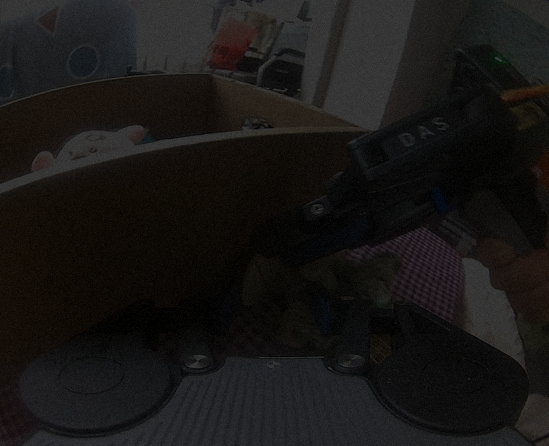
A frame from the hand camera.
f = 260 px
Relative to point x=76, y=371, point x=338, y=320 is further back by 59 mm.
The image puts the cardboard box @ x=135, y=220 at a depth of 94 mm.
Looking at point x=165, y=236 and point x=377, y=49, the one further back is point x=377, y=49.
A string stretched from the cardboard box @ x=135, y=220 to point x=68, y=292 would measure 48 mm.
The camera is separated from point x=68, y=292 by 85 mm.
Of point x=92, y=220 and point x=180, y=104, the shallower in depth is point x=92, y=220.
